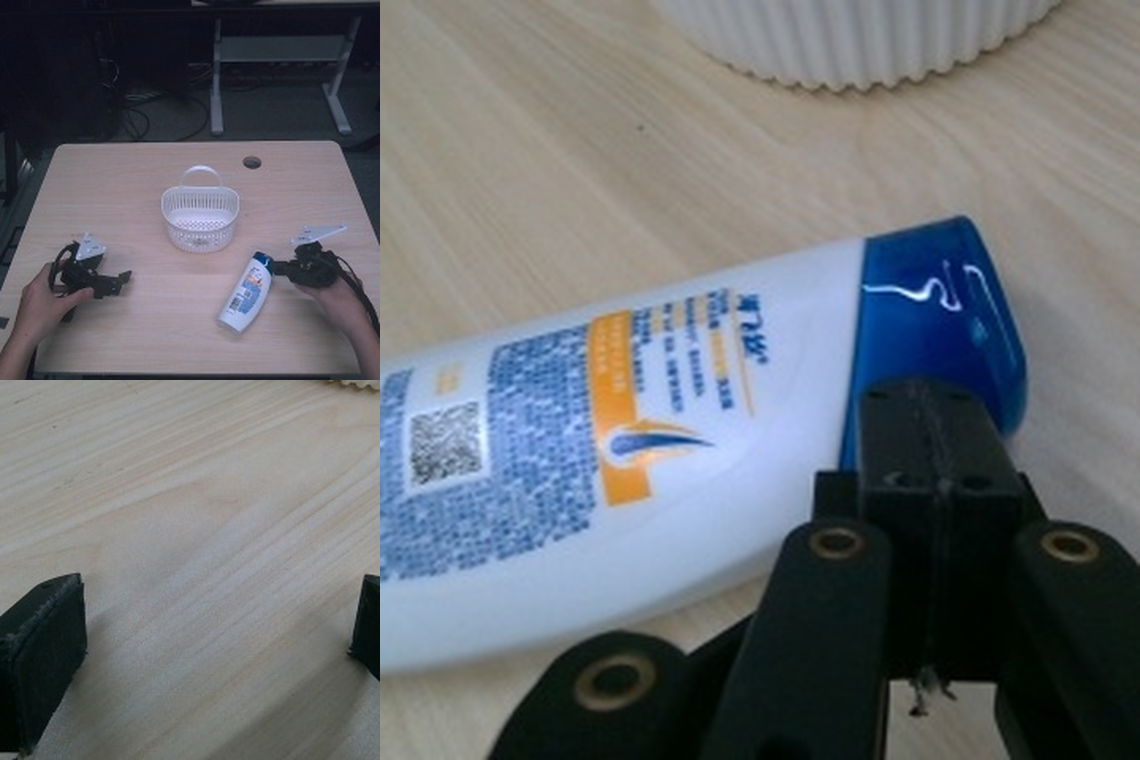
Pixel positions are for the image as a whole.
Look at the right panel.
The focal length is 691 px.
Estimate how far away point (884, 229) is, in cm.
16.6
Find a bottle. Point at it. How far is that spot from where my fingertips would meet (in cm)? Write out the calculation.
Where the fingertips would meet: at (899, 420), depth ≈ 11.2 cm
Bottle: at (489, 476), depth ≈ 11.4 cm
Ahead = object depth - fingertip depth = 11.4 - 11.2 = 0.2 cm
Right of the fingertips ≈ -6.8 cm
Down from the fingertips ≈ 1.0 cm
Total distance = √(ahead² + right² + down²) = √(0.2² + (-6.8)² + 1.0²) = 6.9 cm
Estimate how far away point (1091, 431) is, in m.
0.14
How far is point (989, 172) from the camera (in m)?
0.17
